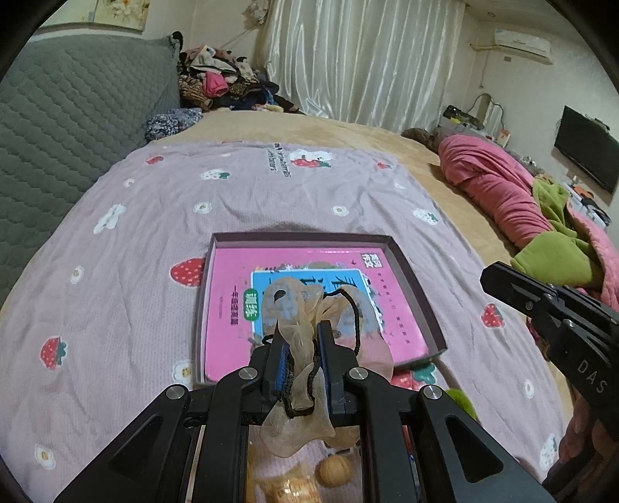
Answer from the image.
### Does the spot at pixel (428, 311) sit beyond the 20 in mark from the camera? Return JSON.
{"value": false}

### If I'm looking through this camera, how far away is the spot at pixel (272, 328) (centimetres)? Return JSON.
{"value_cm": 10.8}

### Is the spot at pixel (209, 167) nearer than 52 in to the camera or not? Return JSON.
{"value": true}

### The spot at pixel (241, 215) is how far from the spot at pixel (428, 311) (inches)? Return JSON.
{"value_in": 13.8}

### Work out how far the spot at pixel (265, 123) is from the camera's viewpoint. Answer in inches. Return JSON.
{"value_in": 40.0}

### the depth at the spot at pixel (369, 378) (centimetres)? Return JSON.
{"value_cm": 7.5}

